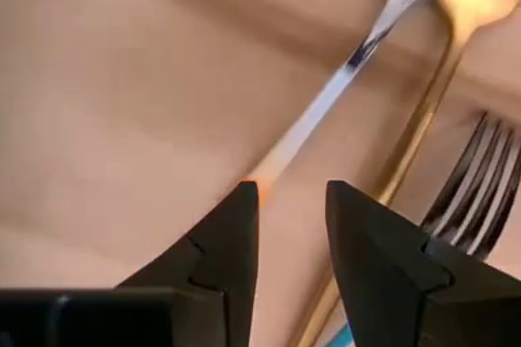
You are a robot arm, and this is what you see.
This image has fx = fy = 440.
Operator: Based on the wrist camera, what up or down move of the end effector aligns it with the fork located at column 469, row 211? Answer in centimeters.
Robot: down by 2.1
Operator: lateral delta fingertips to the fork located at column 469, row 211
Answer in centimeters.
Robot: right by 5.8
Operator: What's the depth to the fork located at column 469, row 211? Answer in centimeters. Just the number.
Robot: 14.2
